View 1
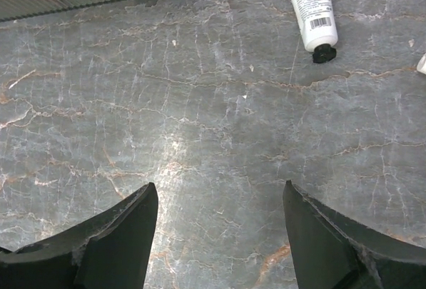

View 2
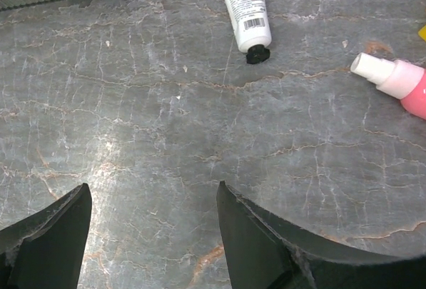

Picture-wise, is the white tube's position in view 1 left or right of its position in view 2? right
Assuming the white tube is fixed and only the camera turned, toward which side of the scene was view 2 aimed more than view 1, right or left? right
